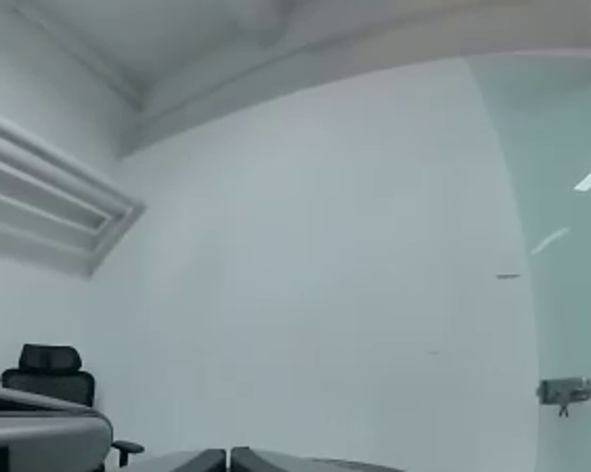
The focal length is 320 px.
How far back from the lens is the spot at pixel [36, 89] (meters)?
Roughly 1.625 m.

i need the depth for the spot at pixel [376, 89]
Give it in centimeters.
It's 160.8 cm away.

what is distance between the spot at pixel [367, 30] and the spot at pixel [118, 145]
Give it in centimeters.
Close to 192.4 cm.

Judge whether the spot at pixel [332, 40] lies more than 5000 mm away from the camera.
no

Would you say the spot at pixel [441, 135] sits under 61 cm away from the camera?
no

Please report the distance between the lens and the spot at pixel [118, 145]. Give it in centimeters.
220.6 cm.

